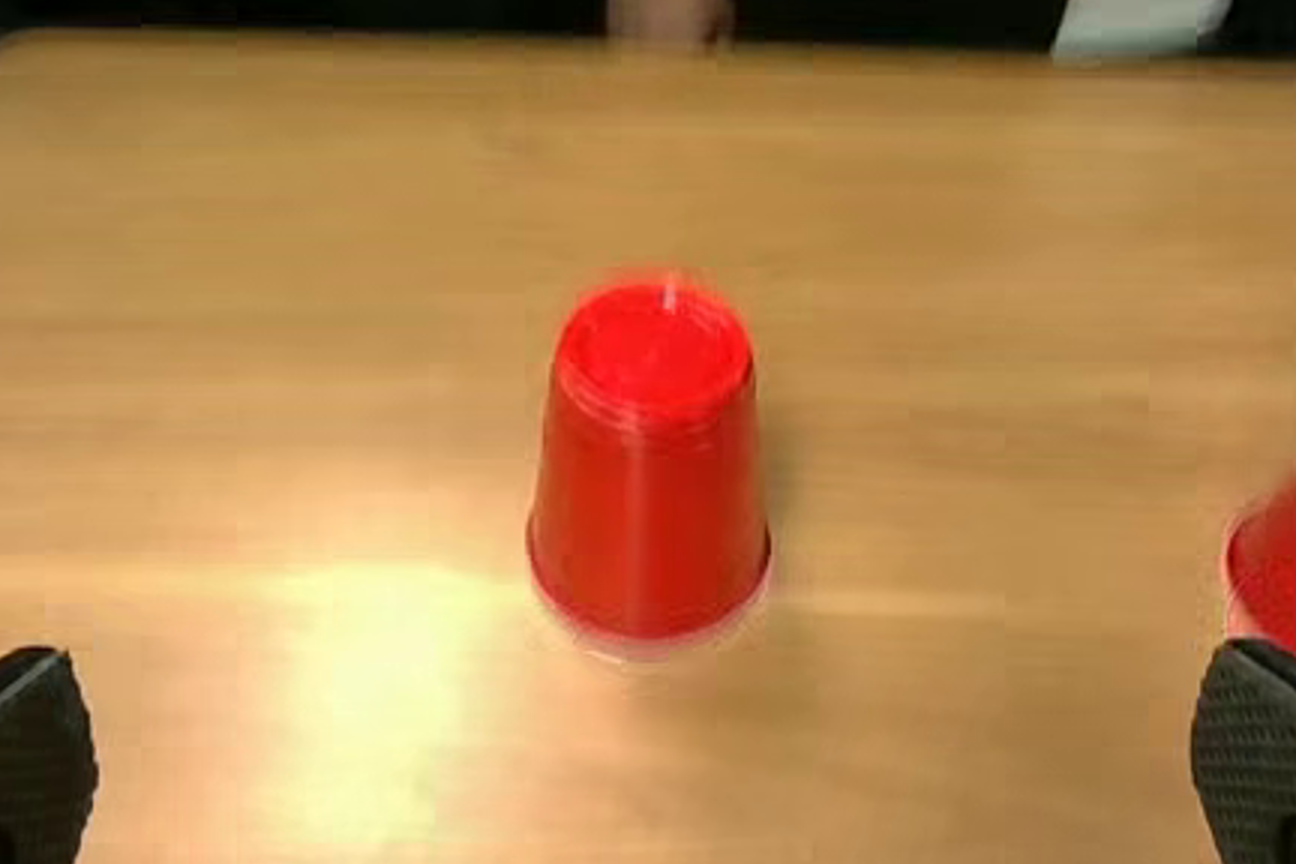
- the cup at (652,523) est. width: 71 millimetres
